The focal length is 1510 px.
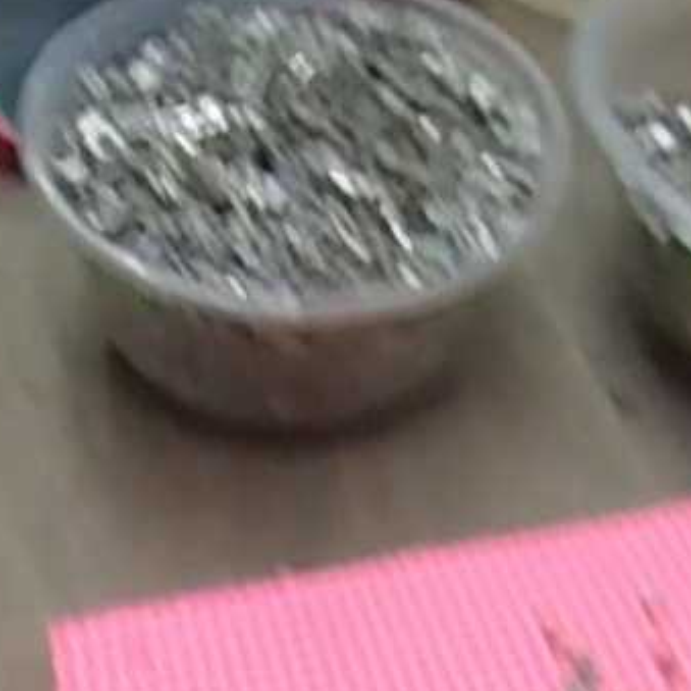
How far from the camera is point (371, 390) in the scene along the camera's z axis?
1.077 ft

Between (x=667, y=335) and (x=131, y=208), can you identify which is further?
(x=667, y=335)

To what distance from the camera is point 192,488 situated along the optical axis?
331mm

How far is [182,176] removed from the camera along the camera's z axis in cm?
30.6

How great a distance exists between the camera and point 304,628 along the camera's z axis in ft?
0.948

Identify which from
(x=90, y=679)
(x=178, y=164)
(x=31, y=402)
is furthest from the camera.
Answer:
(x=31, y=402)

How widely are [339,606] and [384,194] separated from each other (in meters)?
0.082

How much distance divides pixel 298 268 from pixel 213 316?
0.77 inches

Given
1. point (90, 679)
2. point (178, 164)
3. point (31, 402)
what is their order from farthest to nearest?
point (31, 402) > point (178, 164) > point (90, 679)

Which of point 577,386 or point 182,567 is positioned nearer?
point 182,567

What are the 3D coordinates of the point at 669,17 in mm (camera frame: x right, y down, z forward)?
(95, -97, 452)

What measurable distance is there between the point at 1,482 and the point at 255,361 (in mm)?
65

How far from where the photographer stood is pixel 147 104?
1.073ft

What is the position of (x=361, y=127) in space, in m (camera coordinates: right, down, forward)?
(0.003, -0.045, 0.313)

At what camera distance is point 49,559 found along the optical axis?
1.023ft

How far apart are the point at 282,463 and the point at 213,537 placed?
23 millimetres

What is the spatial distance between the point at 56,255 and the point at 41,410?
4.6 centimetres

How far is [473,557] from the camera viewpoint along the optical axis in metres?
0.303

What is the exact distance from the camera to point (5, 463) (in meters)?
0.331

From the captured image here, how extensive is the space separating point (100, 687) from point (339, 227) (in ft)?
0.329

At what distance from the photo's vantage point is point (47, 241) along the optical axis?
373 mm

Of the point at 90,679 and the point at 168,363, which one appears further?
the point at 168,363

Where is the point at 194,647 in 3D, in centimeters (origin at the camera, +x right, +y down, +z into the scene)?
(-2.8, 5.7, 28.4)
